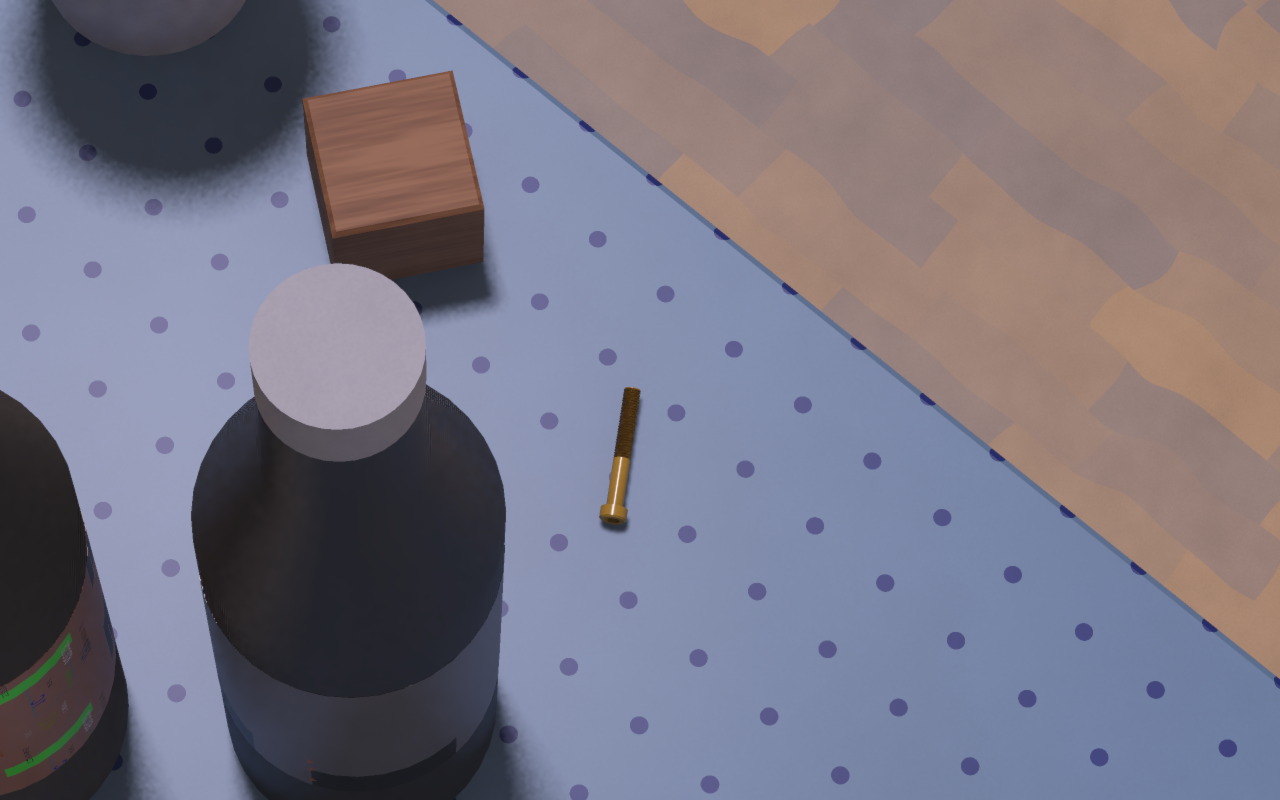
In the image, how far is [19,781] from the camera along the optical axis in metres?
0.862

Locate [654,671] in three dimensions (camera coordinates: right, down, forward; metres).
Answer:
(0.003, 0.061, 0.925)

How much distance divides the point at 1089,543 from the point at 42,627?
264mm

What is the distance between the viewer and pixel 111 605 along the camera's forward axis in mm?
924

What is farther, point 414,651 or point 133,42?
point 133,42

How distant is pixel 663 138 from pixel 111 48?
34.66 inches

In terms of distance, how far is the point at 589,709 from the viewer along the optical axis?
92.1cm

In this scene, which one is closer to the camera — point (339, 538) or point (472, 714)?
point (339, 538)

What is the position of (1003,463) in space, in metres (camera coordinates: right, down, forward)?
(0.083, 0.014, 0.945)

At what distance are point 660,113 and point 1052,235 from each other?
0.182 m

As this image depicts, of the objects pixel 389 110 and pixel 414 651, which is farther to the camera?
pixel 389 110

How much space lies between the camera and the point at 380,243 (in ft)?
3.047

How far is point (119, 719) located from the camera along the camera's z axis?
35.42 inches

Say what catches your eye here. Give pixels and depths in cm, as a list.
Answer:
- bolt (621, 459): 93.5 cm
- bottle (351, 554): 75.2 cm

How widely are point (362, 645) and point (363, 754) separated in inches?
2.87

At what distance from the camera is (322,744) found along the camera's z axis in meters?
0.837

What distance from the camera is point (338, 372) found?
0.700 meters

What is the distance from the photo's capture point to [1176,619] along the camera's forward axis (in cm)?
93.4
